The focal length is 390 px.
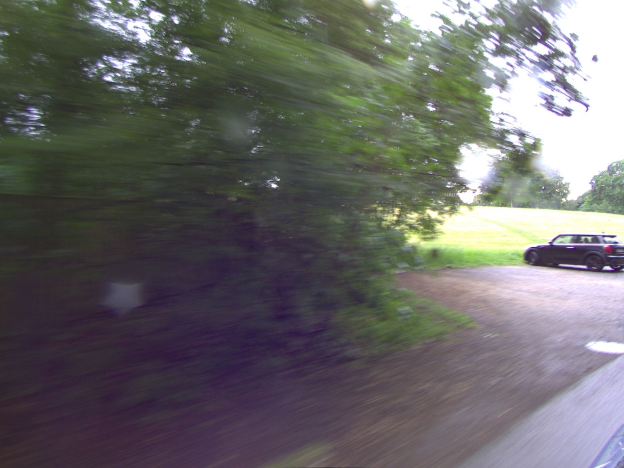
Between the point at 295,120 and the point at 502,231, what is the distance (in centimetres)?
3416

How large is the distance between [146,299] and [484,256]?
1431 centimetres

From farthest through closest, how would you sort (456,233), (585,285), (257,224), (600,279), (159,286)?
(456,233) > (600,279) > (585,285) > (159,286) > (257,224)

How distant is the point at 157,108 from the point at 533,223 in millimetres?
44300

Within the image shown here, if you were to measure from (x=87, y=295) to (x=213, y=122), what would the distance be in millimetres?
5233

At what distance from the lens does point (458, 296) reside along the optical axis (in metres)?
8.94

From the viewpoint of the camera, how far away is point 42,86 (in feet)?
9.00

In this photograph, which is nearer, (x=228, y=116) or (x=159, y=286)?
(x=228, y=116)

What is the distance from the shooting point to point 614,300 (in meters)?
8.48

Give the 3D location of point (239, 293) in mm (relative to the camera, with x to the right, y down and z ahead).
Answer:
(-1765, 1406, 9558)

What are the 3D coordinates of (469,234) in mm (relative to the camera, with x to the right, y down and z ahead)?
(12589, 27, 30342)

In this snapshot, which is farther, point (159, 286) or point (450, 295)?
point (450, 295)

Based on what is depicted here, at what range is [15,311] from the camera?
594 centimetres

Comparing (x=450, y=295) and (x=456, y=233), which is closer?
(x=450, y=295)

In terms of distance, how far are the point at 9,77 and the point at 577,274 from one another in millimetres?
15146

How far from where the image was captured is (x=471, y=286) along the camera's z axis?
1000 cm

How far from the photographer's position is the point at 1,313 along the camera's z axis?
226 inches

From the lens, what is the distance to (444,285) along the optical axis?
398 inches

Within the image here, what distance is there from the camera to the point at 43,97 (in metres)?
2.97

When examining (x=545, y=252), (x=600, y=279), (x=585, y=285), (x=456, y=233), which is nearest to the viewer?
(x=585, y=285)

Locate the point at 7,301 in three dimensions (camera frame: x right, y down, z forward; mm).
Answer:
(-4439, 945, 5853)

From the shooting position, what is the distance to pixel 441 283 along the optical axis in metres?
10.4

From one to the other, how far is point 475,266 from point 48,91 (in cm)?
1460
